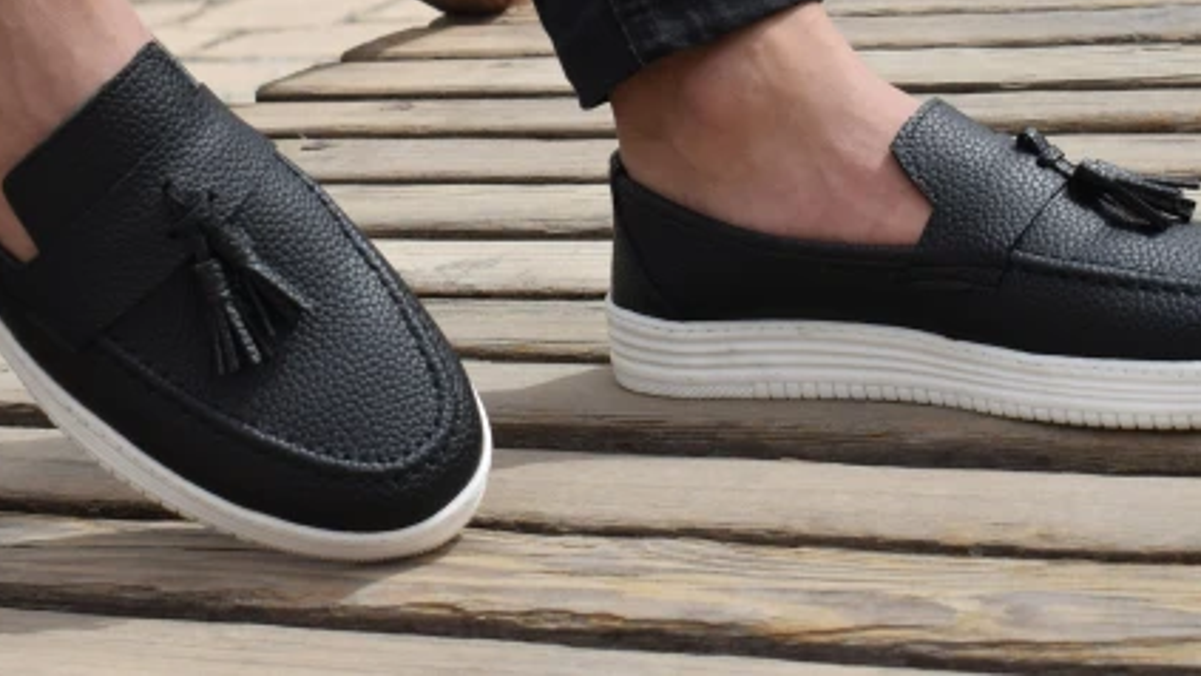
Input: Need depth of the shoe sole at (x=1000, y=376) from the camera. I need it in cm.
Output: The camera is 143.5 centimetres from the shoe sole at (x=1000, y=376).
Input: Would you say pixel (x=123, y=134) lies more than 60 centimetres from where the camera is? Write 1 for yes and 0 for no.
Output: 1
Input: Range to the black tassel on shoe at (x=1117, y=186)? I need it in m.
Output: Depth: 1.454 metres.
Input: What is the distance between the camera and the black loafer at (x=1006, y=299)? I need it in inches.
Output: Maybe 56.2 inches.
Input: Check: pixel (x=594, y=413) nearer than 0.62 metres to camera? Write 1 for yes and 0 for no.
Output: 0
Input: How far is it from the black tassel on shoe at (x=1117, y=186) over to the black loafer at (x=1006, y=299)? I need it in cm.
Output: About 6.4 centimetres.
